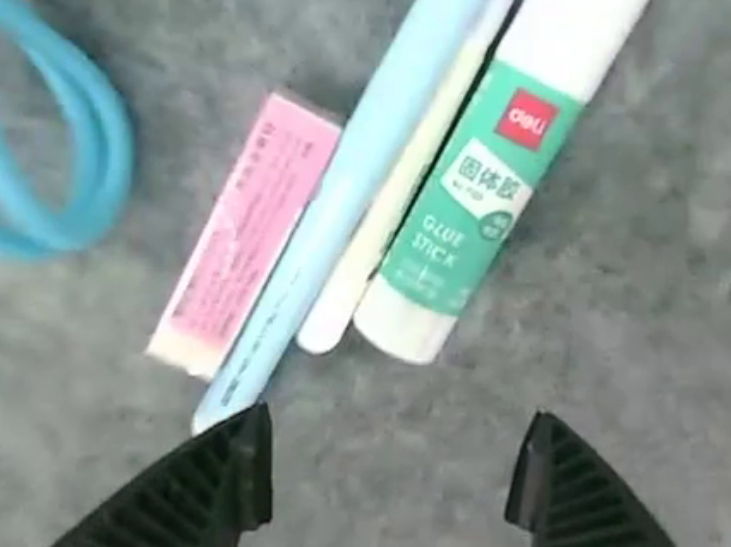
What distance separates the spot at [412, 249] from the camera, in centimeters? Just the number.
15.5
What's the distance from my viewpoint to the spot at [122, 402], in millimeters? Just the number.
180
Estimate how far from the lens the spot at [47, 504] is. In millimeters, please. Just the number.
188
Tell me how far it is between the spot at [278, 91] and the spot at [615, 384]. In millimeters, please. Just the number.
104
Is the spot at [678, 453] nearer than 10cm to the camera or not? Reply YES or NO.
NO
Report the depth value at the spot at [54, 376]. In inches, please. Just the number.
7.0
